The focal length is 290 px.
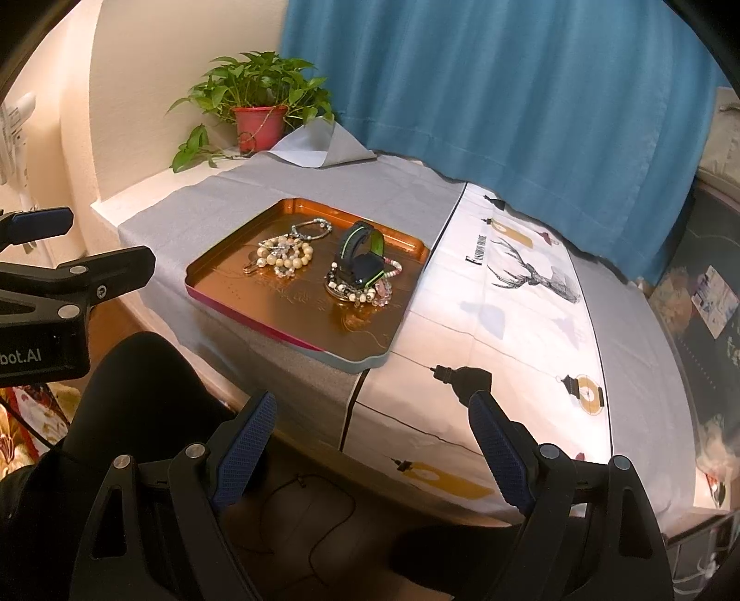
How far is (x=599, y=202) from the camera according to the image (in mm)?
485

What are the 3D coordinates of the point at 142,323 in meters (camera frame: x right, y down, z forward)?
(-0.735, 0.036, 0.700)

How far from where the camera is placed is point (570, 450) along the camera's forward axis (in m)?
0.22

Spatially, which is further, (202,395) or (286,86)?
(286,86)

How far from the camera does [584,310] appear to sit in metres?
0.41

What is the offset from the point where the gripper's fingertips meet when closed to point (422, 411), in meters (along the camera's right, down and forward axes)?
(0.045, 0.051, 0.110)

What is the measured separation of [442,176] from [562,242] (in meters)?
0.38

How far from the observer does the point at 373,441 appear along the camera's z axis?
0.951 feet

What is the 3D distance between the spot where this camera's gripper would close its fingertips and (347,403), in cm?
14.1

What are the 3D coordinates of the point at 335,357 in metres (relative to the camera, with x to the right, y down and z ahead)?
(-0.031, 0.038, 0.240)

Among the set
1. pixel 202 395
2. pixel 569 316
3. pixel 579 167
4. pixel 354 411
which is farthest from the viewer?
pixel 579 167

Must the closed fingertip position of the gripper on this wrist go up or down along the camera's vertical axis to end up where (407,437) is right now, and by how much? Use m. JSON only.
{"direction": "down", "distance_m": 0.083}

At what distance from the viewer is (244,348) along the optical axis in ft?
0.95

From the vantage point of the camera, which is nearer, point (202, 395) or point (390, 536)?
point (202, 395)

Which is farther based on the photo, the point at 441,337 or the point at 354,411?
the point at 441,337

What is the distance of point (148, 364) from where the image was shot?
8.50 inches

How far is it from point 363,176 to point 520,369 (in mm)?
540

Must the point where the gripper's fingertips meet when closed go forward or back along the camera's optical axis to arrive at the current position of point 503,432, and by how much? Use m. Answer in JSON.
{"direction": "back", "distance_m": 0.050}

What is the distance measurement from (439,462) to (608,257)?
71.6cm

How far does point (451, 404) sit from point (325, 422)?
0.493 ft

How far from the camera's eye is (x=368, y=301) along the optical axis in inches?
12.02

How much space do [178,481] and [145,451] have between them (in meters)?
0.19

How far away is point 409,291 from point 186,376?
11.14 inches

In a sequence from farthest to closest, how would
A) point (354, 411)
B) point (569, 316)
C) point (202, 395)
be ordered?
1. point (569, 316)
2. point (202, 395)
3. point (354, 411)

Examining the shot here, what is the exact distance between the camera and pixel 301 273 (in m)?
0.33

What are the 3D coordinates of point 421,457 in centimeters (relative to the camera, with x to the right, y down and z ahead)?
(5.3, 15.3, 26.9)

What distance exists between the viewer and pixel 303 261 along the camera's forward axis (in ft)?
1.11
